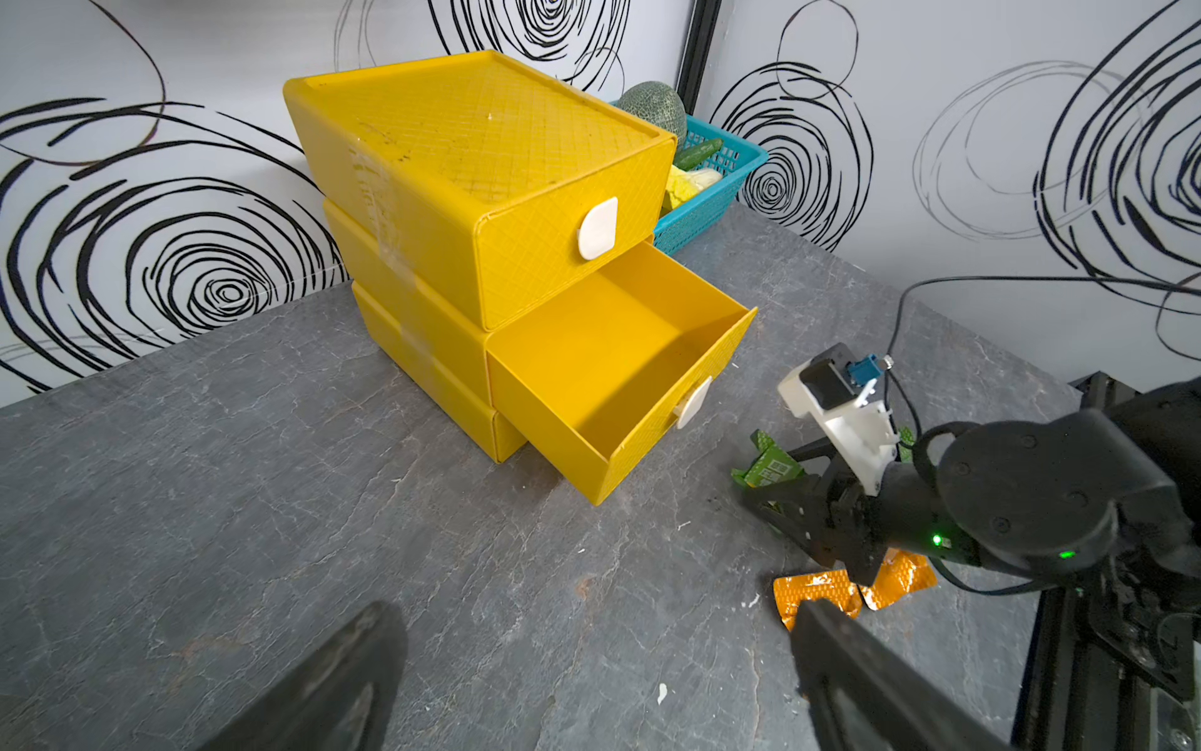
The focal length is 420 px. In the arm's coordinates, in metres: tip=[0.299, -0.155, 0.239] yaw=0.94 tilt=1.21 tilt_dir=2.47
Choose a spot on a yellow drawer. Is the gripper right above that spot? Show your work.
Yellow drawer: at (598, 363)
Going straight down, the gripper lands at: (553, 729)
Error right in the image ~ 0.019 m
Error up in the image ~ 0.222 m
Image right, in the arm's axes = (cos(yaw), sin(yaw)) = (cos(0.94), sin(0.94)) = (0.590, 0.808)
Image up, in the arm's axes = (-sin(yaw), cos(yaw)) = (-0.808, 0.590)
Move = error right * image right + error up * image up = 0.019 * (0.590, 0.808) + 0.222 * (-0.808, 0.590) = (-0.168, 0.146) m
Goal = tip + move = (0.299, -0.155) + (-0.168, 0.146) = (0.131, -0.009) m
Length of the move = sqrt((-0.168)**2 + 0.146**2) = 0.223 m
Lined up (within 0.02 m)? 0.223 >= 0.02, so no
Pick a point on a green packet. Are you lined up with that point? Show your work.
Green packet: at (773, 467)
Going straight down, the gripper lands at: (553, 729)
Error right in the image ~ 0.179 m
Error up in the image ~ 0.167 m
Image right, in the arm's axes = (cos(yaw), sin(yaw)) = (cos(0.94), sin(0.94)) = (0.590, 0.808)
Image up, in the arm's axes = (-sin(yaw), cos(yaw)) = (-0.808, 0.590)
Move = error right * image right + error up * image up = 0.179 * (0.590, 0.808) + 0.167 * (-0.808, 0.590) = (-0.029, 0.243) m
Goal = tip + move = (0.299, -0.155) + (-0.029, 0.243) = (0.270, 0.088) m
Length of the move = sqrt((-0.029)**2 + 0.243**2) = 0.245 m
Lined up (within 0.02 m)? 0.245 >= 0.02, so no
